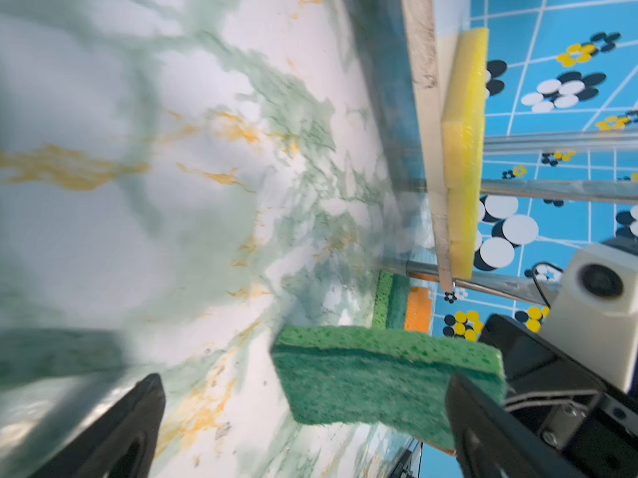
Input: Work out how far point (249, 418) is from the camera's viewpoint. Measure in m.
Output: Relative to the camera, point (249, 418) sits at a depth of 0.161 metres.
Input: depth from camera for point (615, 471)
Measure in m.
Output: The z-distance from the camera to point (615, 471) is 0.185 metres.
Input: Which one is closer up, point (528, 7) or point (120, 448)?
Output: Between point (528, 7) and point (120, 448), the lens is nearest to point (120, 448).
